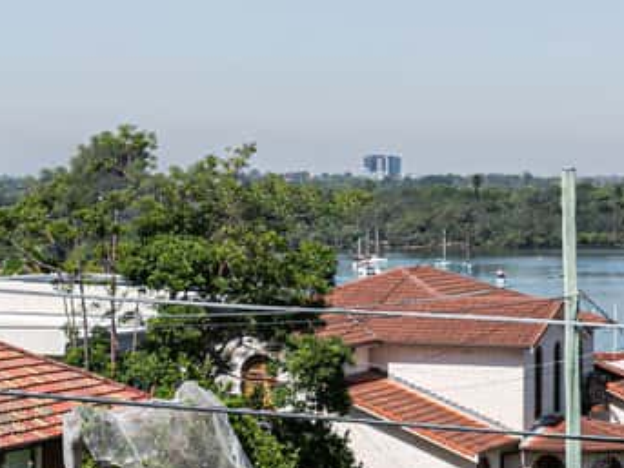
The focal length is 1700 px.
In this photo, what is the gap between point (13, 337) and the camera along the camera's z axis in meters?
44.3

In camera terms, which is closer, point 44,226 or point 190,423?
point 190,423

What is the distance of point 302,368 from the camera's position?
39.1 m

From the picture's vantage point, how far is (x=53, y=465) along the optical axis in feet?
87.0

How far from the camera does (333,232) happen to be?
46.1 meters

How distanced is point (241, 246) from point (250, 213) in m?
1.79

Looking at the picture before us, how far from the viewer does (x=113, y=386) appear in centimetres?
2866

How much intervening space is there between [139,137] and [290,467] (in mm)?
18027

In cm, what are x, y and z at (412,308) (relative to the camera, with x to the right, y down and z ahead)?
(293, 219, 5018)

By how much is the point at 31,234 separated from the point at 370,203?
9.04 meters

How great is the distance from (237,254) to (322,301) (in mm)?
4670

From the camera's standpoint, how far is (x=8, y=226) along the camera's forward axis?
41787 millimetres

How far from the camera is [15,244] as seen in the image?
140 feet

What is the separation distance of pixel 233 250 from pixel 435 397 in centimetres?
1233

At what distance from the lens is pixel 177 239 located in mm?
39498

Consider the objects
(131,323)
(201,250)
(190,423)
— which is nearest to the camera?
(190,423)

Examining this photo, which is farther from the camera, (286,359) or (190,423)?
(286,359)

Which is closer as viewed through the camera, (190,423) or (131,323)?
(190,423)

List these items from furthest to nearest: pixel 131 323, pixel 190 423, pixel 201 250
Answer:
pixel 131 323
pixel 201 250
pixel 190 423

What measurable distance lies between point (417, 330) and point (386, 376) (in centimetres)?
166

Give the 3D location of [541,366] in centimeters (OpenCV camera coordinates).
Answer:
(675, 392, 5055)

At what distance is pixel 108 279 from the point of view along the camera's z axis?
42346 mm

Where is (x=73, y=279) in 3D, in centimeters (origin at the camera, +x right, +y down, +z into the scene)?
(-575, 110, 4091)
